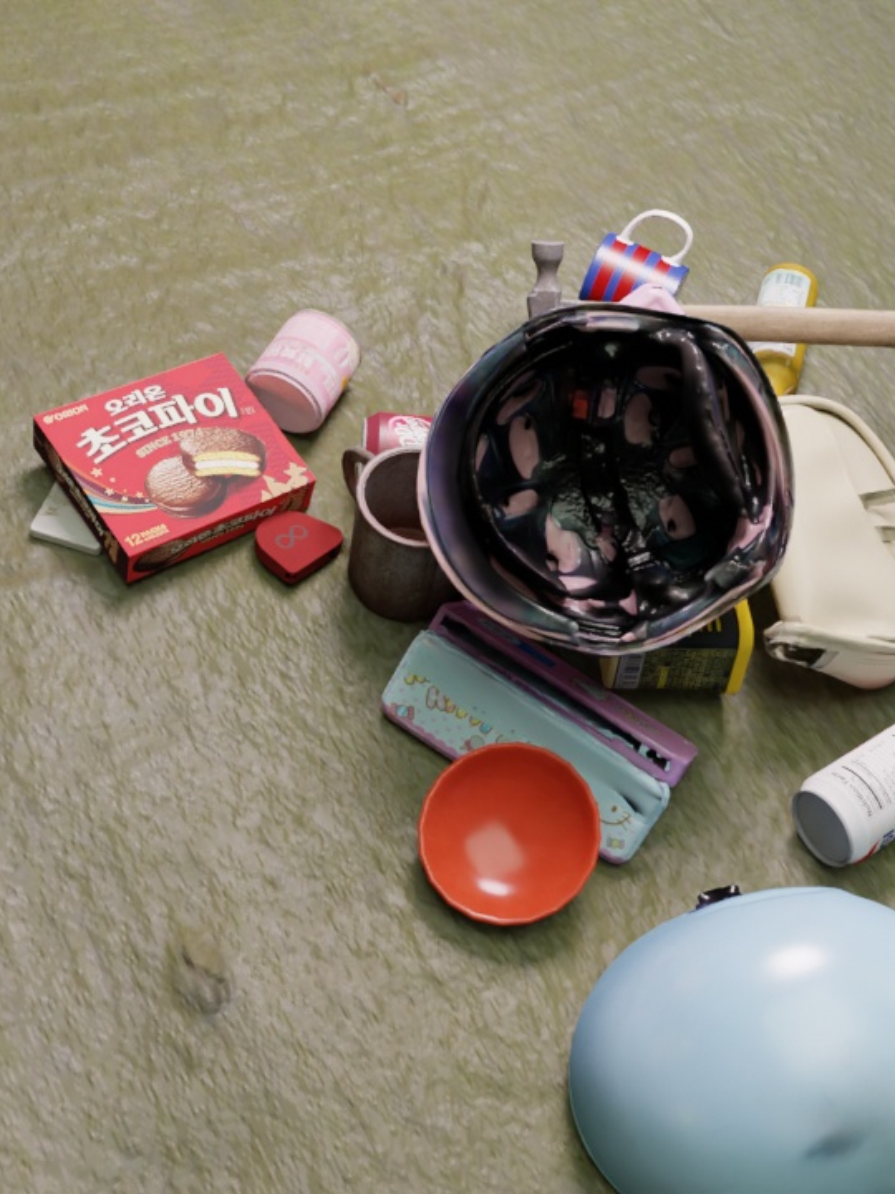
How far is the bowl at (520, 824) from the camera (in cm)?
103.0
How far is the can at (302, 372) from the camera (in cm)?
119.5
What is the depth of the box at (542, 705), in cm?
109.4
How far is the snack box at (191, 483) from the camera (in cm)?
112.7
